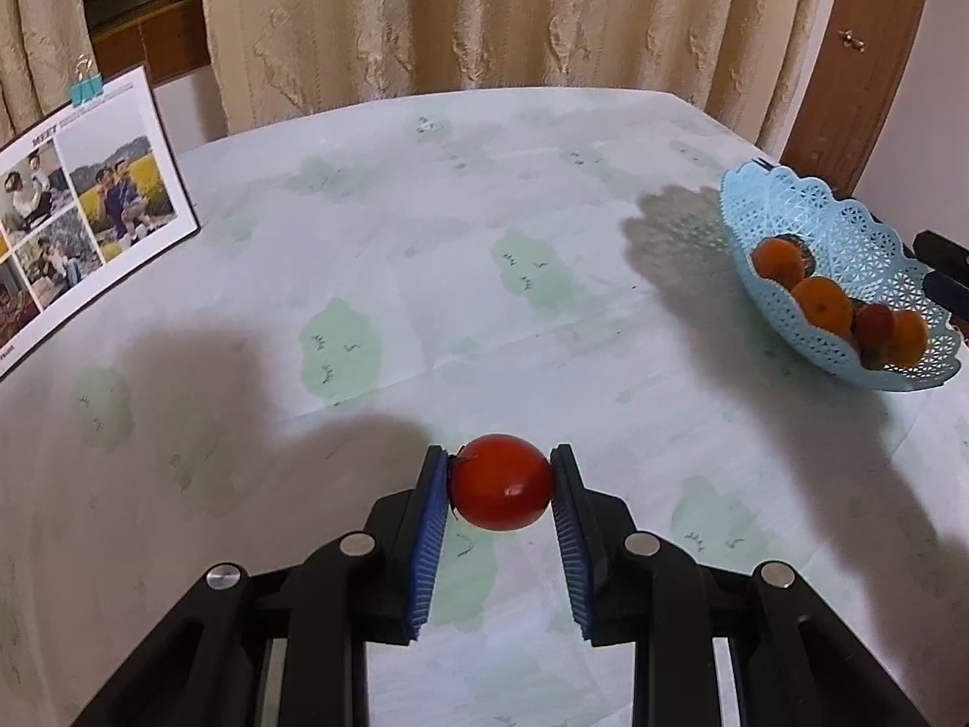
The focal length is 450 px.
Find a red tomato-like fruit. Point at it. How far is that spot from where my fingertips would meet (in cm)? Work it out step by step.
Where the fingertips would meet: pixel (498, 461), depth ≈ 13.1 cm
Red tomato-like fruit: pixel (502, 480), depth ≈ 11.0 cm
Ahead = object depth − fingertip depth = 11.0 − 13.1 = -2.1 cm
Right of the fingertips ≈ 0.1 cm
Down from the fingertips ≈ 0.0 cm
Distance = √(ahead² + right² + down²) = √((-2.1)² + 0.1² + 0.0²) = 2.1 cm
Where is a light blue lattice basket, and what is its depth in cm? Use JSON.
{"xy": [856, 251], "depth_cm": 28.7}
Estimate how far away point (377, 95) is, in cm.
51.1
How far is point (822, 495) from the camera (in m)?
0.18
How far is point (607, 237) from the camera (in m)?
0.30
